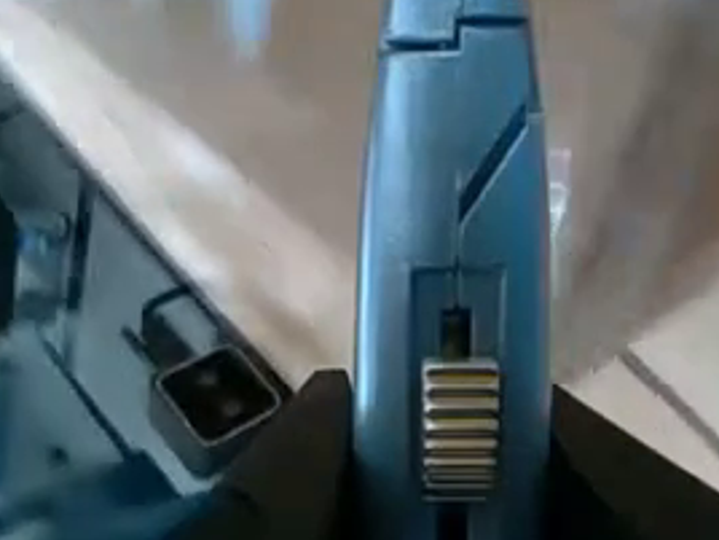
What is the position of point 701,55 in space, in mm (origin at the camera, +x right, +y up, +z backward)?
(85, 54, -218)

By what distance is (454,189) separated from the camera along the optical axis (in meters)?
0.079

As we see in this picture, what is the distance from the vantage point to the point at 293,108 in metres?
0.333

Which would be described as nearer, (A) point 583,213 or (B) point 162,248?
(A) point 583,213

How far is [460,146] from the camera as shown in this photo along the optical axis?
7.8 centimetres

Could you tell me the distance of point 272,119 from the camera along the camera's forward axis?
0.345 meters

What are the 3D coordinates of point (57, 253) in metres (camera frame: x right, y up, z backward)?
(-0.845, 0.045, -2.431)

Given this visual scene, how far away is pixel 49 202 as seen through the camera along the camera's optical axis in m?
2.344

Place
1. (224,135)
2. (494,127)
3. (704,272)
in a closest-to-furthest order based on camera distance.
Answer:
(494,127)
(704,272)
(224,135)

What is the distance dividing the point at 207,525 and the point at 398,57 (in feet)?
0.142

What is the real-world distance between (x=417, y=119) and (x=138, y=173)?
372mm

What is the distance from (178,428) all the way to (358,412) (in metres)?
0.298

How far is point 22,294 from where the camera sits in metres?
2.474

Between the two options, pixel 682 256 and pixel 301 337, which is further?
pixel 301 337

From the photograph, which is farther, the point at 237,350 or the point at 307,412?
the point at 237,350

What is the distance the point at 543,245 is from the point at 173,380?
1.044 ft

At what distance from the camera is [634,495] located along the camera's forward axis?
0.238 ft

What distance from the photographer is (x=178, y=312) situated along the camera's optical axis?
42.6 centimetres

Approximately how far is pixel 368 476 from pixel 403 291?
0.058 ft

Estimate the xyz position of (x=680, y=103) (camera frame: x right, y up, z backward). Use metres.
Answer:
(0.083, 0.043, -0.225)

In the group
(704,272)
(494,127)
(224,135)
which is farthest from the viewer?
(224,135)

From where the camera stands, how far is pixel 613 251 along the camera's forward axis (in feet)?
0.827

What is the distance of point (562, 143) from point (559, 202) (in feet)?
0.059
